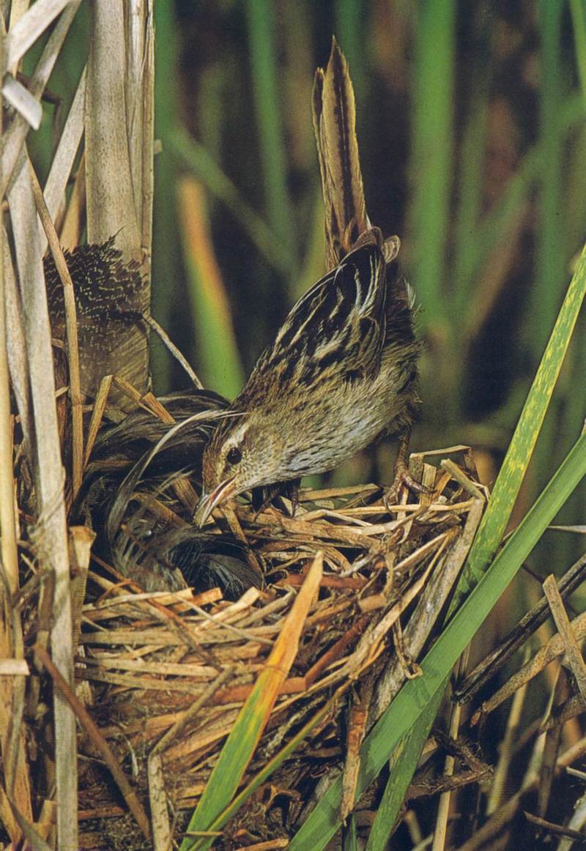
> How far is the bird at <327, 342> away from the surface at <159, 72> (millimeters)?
Just about 83 mm.
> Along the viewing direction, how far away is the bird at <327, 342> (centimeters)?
I'd estimate 31.8 cm.
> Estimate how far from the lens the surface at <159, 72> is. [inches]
I'd say 12.0 in.
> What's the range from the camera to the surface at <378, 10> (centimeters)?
The surface at <378, 10> sits about 29.6 cm away.
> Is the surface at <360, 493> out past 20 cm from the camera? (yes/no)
Yes.
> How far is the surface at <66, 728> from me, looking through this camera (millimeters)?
Estimated at 270 mm.
